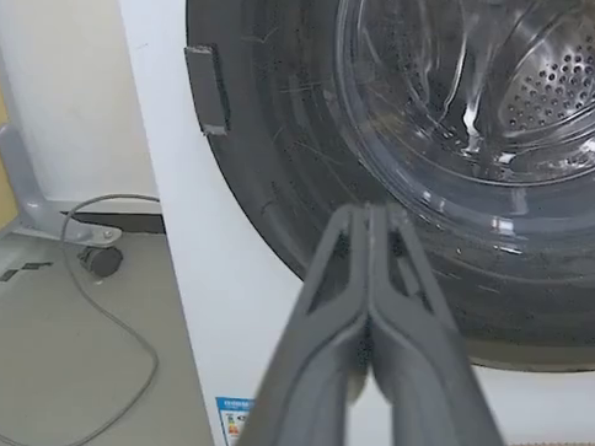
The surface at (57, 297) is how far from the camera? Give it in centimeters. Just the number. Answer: 106
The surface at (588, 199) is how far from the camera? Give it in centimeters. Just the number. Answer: 46
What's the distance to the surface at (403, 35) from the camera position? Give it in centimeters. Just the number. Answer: 43
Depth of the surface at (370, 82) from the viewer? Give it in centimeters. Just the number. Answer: 45
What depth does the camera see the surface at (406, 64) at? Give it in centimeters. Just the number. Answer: 45
